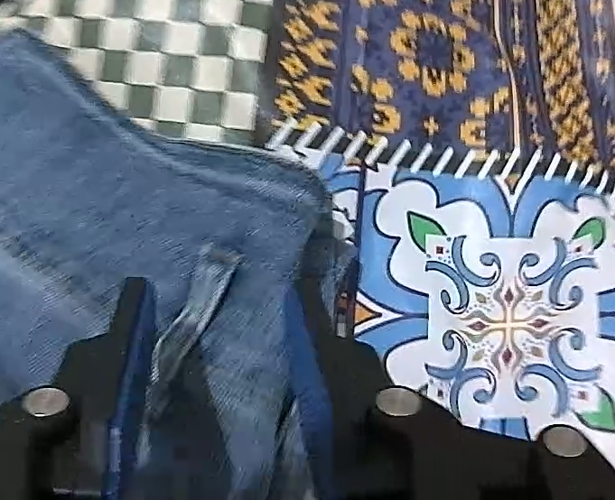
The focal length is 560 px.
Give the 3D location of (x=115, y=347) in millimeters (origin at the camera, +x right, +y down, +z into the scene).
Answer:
(-31, 17, 88)

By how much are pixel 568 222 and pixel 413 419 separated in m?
0.17

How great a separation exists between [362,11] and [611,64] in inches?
5.43

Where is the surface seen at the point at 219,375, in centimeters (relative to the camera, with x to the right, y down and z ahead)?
(-2.0, 3.0, 13.0)

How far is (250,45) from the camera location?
223 millimetres

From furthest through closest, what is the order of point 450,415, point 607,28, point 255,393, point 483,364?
point 607,28 > point 483,364 > point 255,393 > point 450,415

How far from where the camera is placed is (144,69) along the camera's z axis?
22.2 centimetres

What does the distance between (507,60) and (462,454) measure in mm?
224

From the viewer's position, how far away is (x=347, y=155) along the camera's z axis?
22.5 cm

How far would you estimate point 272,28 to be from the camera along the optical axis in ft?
0.74

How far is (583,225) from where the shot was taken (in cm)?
21.9

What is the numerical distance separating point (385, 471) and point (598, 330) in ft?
0.52

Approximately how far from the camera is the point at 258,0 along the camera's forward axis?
225 millimetres

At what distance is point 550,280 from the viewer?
213 millimetres

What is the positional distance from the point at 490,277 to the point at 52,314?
0.540 feet

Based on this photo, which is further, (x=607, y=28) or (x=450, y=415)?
(x=607, y=28)

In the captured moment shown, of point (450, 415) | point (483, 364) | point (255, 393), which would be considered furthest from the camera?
point (483, 364)

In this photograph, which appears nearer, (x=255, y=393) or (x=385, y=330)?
(x=255, y=393)

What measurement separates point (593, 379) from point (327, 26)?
183mm

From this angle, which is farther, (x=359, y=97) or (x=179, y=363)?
(x=359, y=97)

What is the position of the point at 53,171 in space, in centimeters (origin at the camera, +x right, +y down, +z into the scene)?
(-7.6, -2.2, 15.5)

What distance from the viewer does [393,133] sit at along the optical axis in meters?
0.23

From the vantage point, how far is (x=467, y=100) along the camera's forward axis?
9.40 inches
